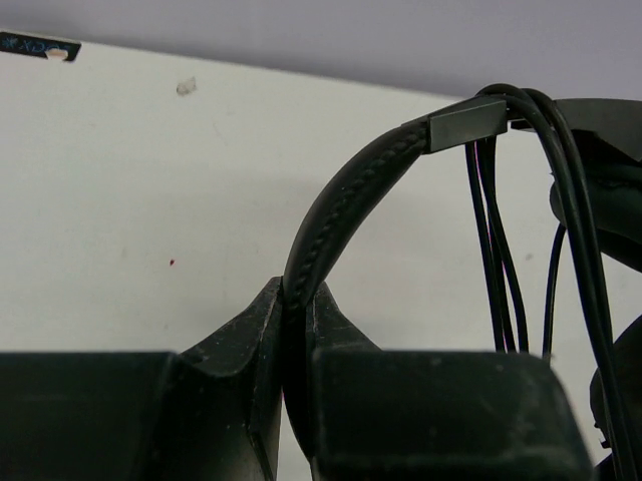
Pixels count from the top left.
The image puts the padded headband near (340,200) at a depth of 11.1 cm.
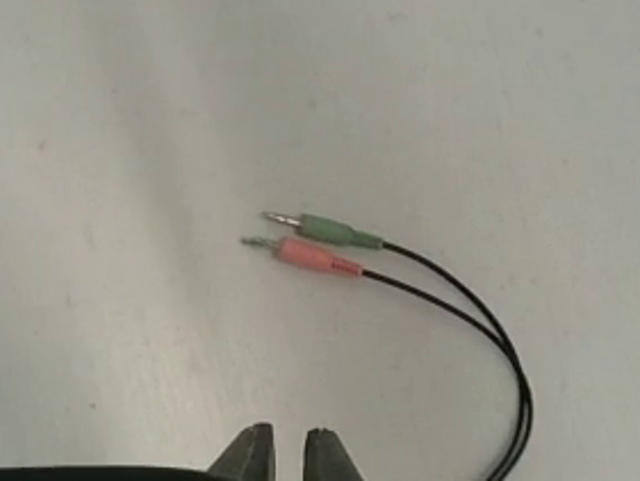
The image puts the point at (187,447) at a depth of 32.1 cm.
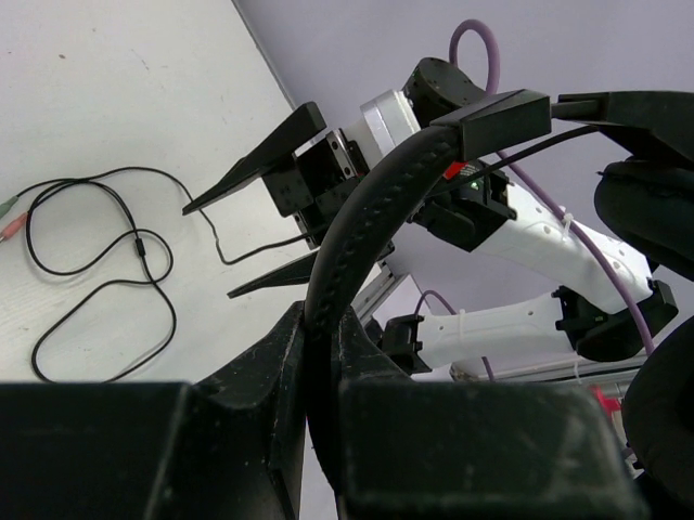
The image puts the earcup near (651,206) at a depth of 12.1 cm.
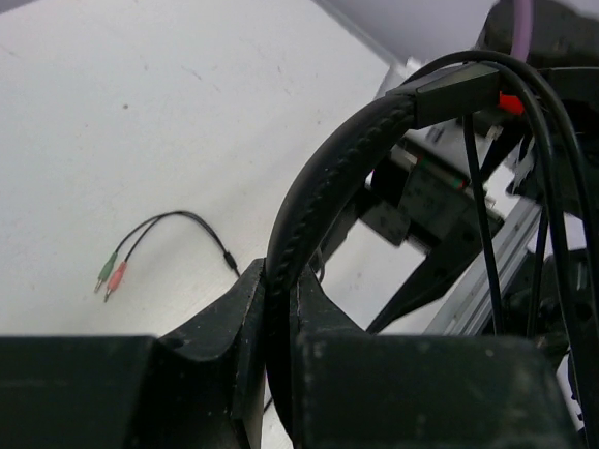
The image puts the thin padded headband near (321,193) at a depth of 11.1 cm.
